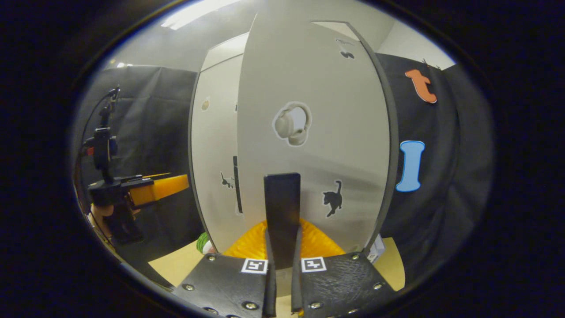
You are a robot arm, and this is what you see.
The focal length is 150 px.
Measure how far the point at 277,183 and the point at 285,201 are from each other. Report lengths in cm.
2.0 centimeters.

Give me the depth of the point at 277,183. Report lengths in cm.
11.5 centimeters.

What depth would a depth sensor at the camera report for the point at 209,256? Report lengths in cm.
6.3 centimeters.

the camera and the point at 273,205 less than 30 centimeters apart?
Yes.

